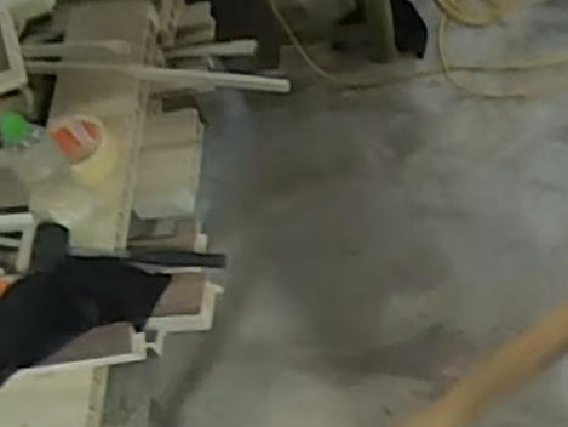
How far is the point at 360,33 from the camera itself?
5.697 ft

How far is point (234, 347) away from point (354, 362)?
8.28 inches

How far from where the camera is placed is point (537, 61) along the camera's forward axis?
5.427 ft

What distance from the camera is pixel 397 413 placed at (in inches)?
52.68

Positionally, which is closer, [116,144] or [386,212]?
[116,144]

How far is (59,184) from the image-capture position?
1.103 meters

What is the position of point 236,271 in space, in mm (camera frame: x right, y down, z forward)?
(-80, 100, 1446)

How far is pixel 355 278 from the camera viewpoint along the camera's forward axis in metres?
1.508

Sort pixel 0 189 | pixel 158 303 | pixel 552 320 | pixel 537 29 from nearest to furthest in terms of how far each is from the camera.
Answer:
pixel 552 320
pixel 158 303
pixel 0 189
pixel 537 29

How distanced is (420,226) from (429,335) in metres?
0.208

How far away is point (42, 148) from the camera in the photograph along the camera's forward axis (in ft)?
3.468

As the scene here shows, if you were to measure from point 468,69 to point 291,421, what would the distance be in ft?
2.542

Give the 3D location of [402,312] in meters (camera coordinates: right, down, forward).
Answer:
(0.219, 0.181, 1.506)

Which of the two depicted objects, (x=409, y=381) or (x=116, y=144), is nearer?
(x=116, y=144)

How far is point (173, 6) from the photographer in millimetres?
1379

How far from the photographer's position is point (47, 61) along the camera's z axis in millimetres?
1203

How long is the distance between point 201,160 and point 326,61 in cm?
52.8

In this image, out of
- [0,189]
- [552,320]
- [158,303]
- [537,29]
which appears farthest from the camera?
[537,29]

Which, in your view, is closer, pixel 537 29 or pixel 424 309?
pixel 424 309

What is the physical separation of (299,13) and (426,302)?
0.700 meters

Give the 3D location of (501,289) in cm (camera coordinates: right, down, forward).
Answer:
(40.1, 13.9, 149.3)

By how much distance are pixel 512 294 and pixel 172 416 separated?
2.098 feet

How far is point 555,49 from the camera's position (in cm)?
166.3
